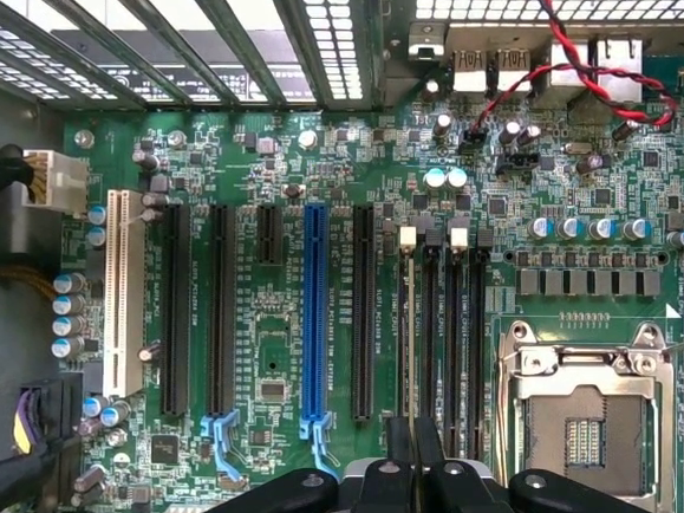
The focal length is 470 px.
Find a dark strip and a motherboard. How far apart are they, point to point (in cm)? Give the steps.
Dark strip: at (363, 240), depth ≈ 19.8 cm
Motherboard: at (305, 278), depth ≈ 19.8 cm
Gap in the image plane ≈ 2.9 cm
Depth gap = 19.8 - 19.8 = 0.0 cm
Straight-line distance = √(gap in the image plane² + depth gap²) = √(2.9² + 0.0²) = 2.9 cm
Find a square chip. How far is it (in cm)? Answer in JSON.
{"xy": [163, 453], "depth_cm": 20.5}
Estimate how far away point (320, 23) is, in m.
0.132
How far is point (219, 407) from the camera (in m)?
0.198
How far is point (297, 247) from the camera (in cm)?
20.6
